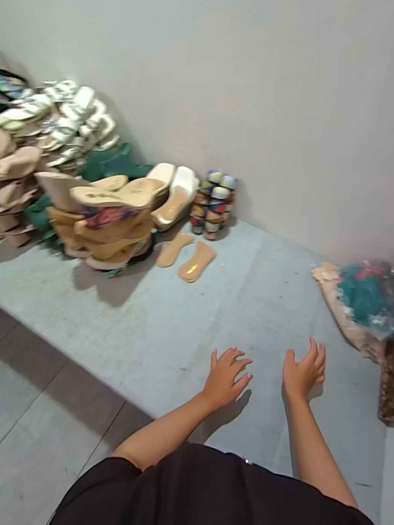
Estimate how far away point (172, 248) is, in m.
0.785
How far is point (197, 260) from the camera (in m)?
0.761
